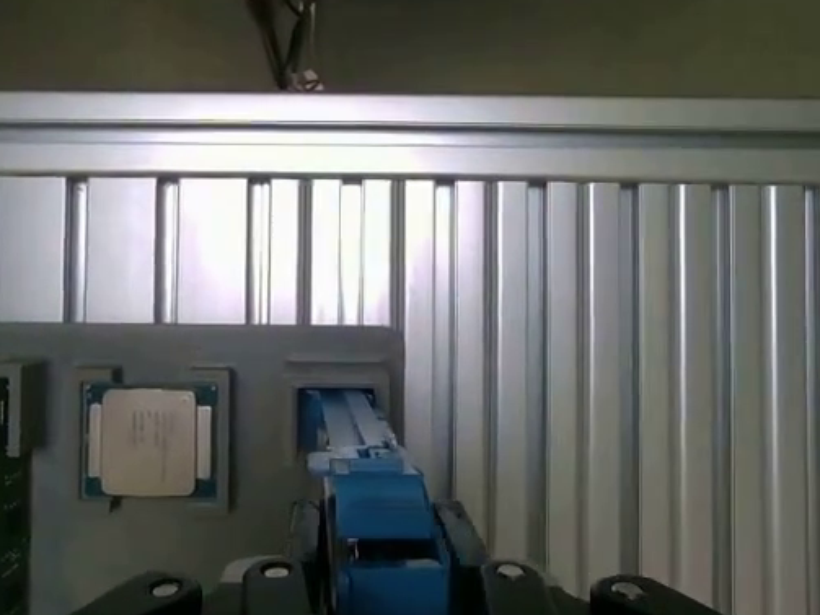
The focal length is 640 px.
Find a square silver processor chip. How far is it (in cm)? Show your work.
Position in the image: (139, 428)
Opposite edges: (88, 442), (196, 442)
Apparent span = 196 - 88 = 108 px
Physical span ≈ 4.4 cm
Depth = focal length * physical span / apparent span = 640 * 4.4 / 108 = 26.1 cm
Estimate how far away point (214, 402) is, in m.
0.26
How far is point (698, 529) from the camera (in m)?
0.27
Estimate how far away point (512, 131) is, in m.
0.28
